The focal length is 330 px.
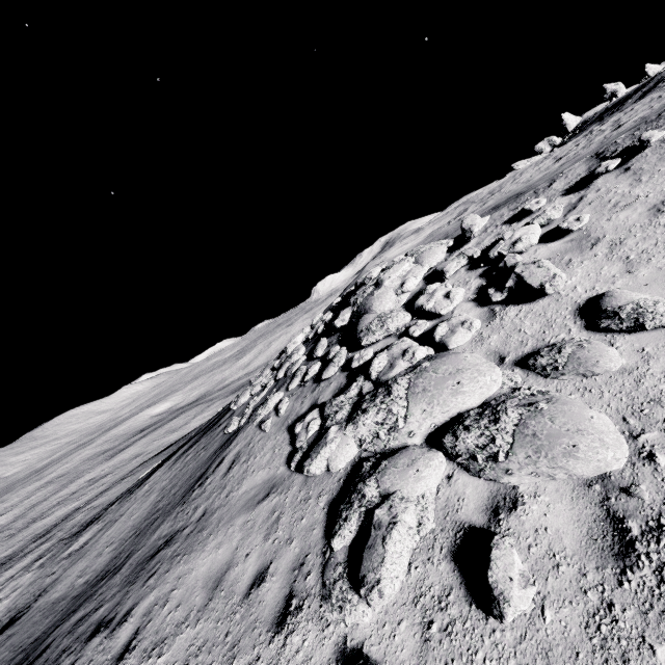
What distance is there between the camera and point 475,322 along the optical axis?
20.6 feet

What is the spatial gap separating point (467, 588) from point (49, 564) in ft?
77.4

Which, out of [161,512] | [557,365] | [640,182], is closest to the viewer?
[557,365]

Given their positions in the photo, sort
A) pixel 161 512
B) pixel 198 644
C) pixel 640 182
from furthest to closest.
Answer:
pixel 161 512 > pixel 640 182 > pixel 198 644

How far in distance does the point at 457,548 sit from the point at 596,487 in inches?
62.4

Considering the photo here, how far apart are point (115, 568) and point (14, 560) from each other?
29258 millimetres

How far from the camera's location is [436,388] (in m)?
5.43

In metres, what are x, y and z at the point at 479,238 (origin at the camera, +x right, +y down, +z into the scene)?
(4.25, -2.72, 9.62)

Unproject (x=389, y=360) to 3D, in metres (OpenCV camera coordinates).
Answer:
(1.24, 0.60, 7.26)

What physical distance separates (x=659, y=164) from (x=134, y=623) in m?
14.2

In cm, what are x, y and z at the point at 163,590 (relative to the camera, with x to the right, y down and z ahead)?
(-352, 539, 694)

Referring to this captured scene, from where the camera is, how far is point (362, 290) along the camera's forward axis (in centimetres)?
1155

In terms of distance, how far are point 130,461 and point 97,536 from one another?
6626cm

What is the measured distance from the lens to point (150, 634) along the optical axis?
6129mm

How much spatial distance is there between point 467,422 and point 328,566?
278cm

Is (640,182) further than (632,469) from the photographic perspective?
Yes

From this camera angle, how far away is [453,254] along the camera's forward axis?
991 centimetres

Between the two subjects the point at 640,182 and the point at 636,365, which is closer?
the point at 636,365

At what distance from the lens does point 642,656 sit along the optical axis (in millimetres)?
2428

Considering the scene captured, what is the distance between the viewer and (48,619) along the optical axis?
11.0 m

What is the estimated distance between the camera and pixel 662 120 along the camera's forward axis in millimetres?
8234

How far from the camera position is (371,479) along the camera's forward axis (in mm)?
5105

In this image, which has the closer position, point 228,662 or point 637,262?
point 228,662
